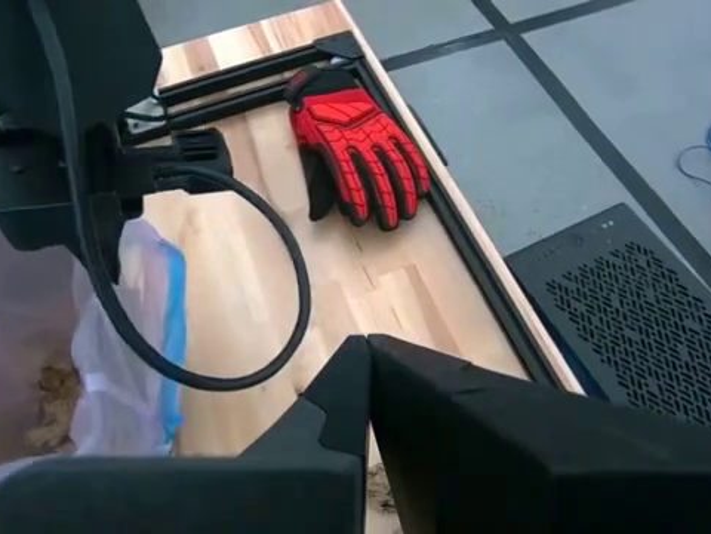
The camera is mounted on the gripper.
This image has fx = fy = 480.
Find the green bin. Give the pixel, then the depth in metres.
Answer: This image doesn't seem to have a green bin in it.
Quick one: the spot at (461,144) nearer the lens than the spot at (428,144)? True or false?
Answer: False.
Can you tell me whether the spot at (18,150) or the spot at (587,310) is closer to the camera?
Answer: Looks like the spot at (18,150).
